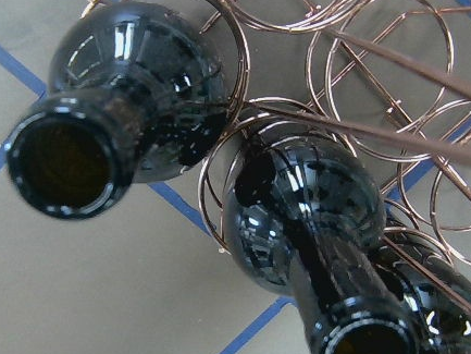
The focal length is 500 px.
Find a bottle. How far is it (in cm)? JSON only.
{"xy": [131, 111], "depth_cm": 13.2}
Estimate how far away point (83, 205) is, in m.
0.118
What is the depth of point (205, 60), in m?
0.197
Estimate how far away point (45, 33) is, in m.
0.337
